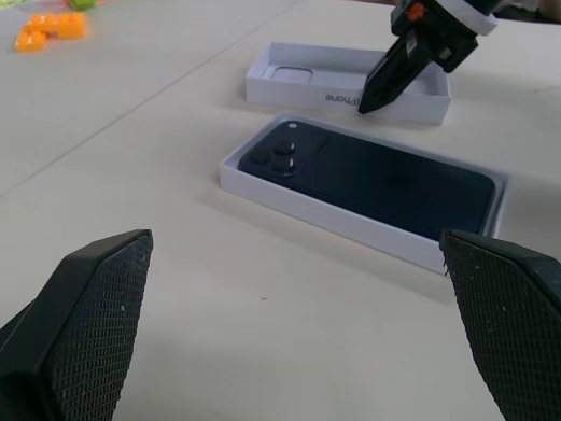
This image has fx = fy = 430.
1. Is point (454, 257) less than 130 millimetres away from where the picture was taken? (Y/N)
Y
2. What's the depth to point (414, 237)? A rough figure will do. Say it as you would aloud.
two hundred twenty-nine millimetres
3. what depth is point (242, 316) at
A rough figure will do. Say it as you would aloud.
two hundred five millimetres
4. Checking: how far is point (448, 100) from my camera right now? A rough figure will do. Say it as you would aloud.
three hundred forty-five millimetres
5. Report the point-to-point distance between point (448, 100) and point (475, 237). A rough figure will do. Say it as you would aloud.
two hundred eighty-two millimetres
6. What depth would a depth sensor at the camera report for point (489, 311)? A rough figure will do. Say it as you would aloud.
eighty-four millimetres
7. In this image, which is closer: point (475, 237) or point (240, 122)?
point (475, 237)
